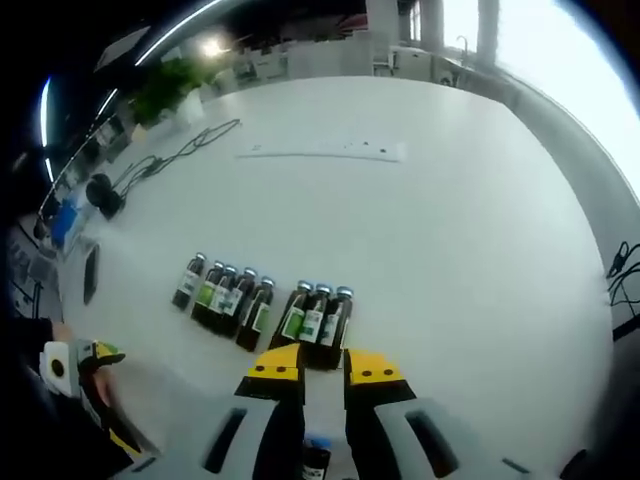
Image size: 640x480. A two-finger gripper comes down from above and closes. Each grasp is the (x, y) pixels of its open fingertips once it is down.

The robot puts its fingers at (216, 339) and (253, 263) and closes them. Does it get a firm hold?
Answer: Yes

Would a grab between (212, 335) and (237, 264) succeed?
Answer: Yes

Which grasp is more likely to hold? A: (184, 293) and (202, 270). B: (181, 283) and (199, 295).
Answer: B

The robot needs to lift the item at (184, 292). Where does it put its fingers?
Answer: [[178, 312], [204, 251]]

